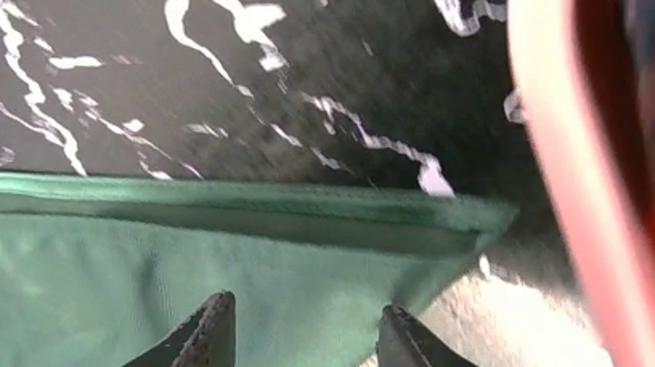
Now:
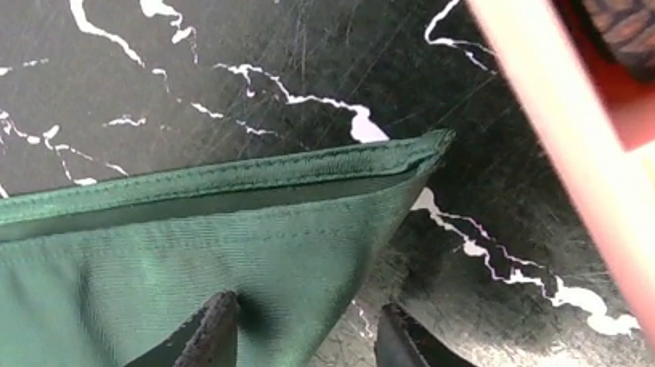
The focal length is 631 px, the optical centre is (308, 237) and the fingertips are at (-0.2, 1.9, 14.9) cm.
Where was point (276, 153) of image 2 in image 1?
[345, 184]
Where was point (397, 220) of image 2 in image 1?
[452, 274]
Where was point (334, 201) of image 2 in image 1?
[394, 243]
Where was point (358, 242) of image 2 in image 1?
[412, 284]
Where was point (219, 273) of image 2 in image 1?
[277, 285]
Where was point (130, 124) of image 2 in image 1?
[211, 133]
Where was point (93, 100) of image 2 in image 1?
[178, 105]
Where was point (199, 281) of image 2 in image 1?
[257, 288]
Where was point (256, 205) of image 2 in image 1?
[318, 231]
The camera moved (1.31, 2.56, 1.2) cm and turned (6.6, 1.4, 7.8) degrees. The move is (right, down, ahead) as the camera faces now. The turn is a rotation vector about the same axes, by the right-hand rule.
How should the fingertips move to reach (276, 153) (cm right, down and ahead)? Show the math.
In image 1: (345, 184)
Lens distortion: small
Without the rotation = (345, 184) rotated by (-6.6, -1.4, -7.8) degrees = (327, 253)
Disparity in y = 253 - 153 = 100 px
Pixels from centre = 253 - 237 = 16 px
Depth = (focal length * move down - pixels from centre * move ahead) / disparity = (631 * 2.56 - 16 * 1.2) / 100 = (1615.36 - 19.2) / 100 = 1596.16 / 100 = 16.0 cm
Right of the camera = (x - centre x) * depth / focal length = (276 - 308) * 16.0 / 631 = -0.8 cm
Down from the camera = (y - centre y) * depth / focal length = (153 - 237) * 16.0 / 631 = -2.1 cm
From the fingertips = (right, down, depth) - fingertips = (-0.8, -2.1, 16.0) - (-0.2, 1.9, 14.9) = (-0.6, -4.0, 1.1) cm
Would the fingertips close on that exact spot? no
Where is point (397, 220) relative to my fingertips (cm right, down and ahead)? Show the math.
In image 1: (452, 274)
Lens distortion: small
Without the rotation = (452, 274) rotated by (-6.6, -1.4, -7.8) degrees = (446, 328)
Disparity in y = 328 - 220 = 108 px
Pixels from centre = 328 - 237 = 91 px
Depth = (focal length * move down - pixels from centre * move ahead) / disparity = (631 * 2.56 - 91 * 1.2) / 108 = (1615.36 - 109.2) / 108 = 1506.16 / 108 = 13.9 cm
Right of the camera = (x - centre x) * depth / focal length = (397 - 308) * 13.9 / 631 = 2.0 cm
Down from the camera = (y - centre y) * depth / focal length = (220 - 237) * 13.9 / 631 = -0.4 cm
From the fingertips = (right, down, depth) - fingertips = (2.0, -0.4, 13.9) - (-0.2, 1.9, 14.9) = (2.2, -2.3, -1.0) cm
Would the fingertips close on that exact spot? no
